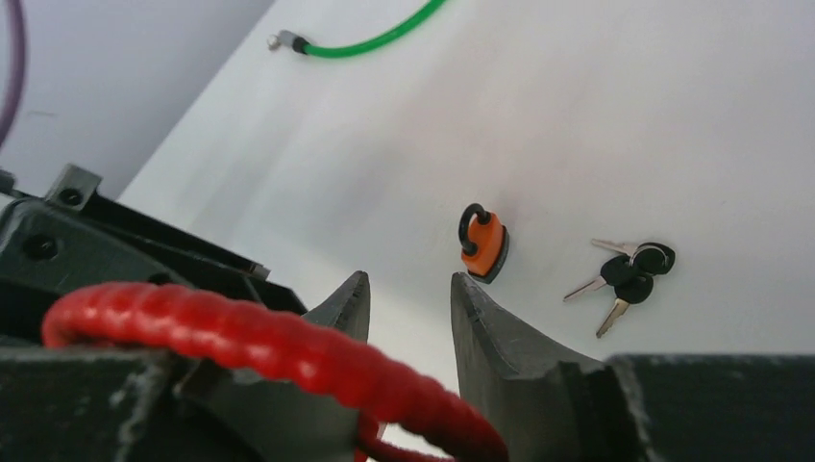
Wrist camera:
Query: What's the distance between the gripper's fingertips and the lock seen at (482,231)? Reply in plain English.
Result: The distance from the fingertips to the lock seen at (482,231) is 16.1 cm.
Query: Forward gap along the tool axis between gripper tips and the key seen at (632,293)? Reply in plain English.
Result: The along-axis distance from the fingertips to the key seen at (632,293) works out to 6.2 cm.
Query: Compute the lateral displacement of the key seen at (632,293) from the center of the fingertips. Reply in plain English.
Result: To line the gripper up with the key seen at (632,293), it needs to move 14.9 cm to the right.
